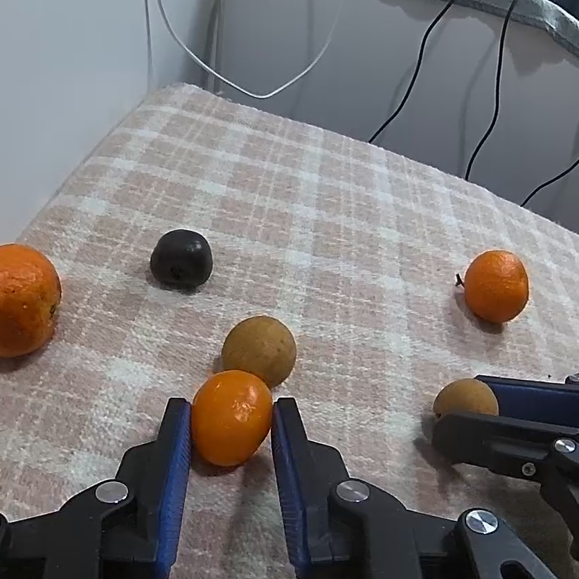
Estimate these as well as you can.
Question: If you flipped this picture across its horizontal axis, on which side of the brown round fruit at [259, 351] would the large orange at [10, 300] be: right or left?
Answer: left

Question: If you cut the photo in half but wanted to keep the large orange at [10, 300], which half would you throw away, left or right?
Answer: right

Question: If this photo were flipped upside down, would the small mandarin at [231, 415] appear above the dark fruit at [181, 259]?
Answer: yes

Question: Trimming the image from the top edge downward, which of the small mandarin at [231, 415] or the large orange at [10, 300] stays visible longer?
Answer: the small mandarin

